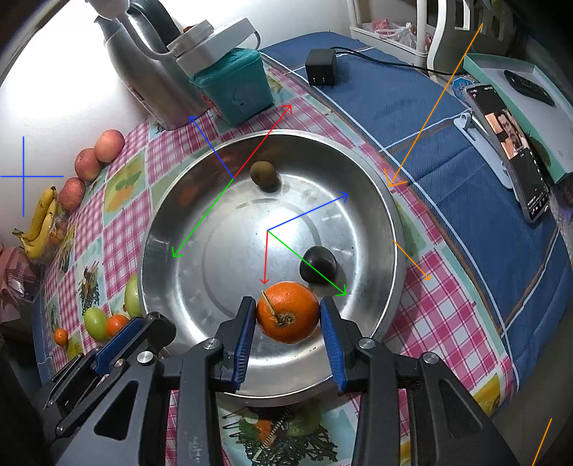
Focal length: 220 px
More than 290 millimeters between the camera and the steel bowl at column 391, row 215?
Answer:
No
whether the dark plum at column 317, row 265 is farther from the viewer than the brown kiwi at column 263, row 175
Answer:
No
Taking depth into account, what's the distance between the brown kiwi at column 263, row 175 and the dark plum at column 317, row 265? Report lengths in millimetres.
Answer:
99
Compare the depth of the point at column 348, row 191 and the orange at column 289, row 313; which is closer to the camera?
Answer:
orange at column 289, row 313
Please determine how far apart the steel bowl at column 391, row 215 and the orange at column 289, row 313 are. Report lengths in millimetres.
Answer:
95
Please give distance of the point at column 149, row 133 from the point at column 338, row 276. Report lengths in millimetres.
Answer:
419
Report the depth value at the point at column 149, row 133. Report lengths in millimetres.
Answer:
324
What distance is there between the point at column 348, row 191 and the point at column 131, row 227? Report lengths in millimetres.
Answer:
276
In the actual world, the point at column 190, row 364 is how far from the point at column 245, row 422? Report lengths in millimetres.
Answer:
130
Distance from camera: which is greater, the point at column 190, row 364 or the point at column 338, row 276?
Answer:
point at column 338, row 276
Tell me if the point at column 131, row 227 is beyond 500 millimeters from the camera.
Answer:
No
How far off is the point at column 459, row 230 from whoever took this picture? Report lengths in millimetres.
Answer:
152
